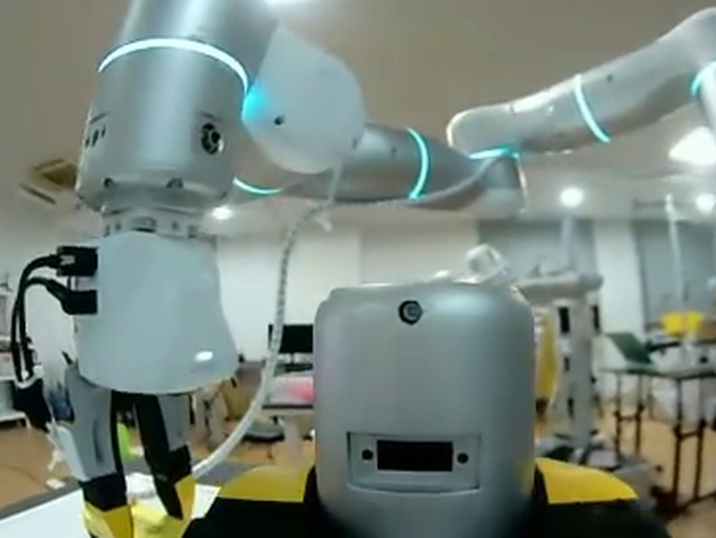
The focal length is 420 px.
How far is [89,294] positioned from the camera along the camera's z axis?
0.173 metres

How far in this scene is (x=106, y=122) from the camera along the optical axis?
172 millimetres

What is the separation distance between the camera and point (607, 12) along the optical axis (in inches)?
65.69

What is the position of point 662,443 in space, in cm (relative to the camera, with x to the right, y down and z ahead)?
(214.0, 127.4, 219.7)

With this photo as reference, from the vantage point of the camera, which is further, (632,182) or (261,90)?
(632,182)

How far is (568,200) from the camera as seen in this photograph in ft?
14.258

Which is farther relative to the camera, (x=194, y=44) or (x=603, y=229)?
(x=603, y=229)

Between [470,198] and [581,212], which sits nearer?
[470,198]

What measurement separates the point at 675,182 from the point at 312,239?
454.4 cm

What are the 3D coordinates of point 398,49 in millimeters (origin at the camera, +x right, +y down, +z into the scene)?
(193, -1328, 2258)

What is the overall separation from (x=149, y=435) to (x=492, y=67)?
8.930ft

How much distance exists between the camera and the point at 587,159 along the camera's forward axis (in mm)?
3466

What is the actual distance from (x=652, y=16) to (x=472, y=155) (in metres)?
2.174

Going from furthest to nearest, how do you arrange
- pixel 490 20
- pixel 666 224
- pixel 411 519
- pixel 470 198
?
pixel 666 224 → pixel 490 20 → pixel 470 198 → pixel 411 519

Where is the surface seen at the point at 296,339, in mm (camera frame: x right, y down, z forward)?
(-754, 836, 4914)

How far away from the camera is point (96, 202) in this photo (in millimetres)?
193

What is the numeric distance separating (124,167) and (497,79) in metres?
2.803

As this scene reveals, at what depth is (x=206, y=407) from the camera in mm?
3507

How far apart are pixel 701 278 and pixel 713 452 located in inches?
115.48

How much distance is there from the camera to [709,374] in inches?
52.46

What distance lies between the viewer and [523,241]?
5077 millimetres

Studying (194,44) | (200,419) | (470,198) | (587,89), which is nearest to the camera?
(194,44)

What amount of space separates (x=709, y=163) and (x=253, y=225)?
5.489 m
